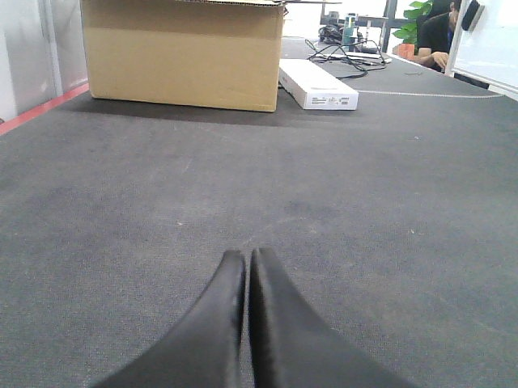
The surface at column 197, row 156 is 0 inches above the tabletop.
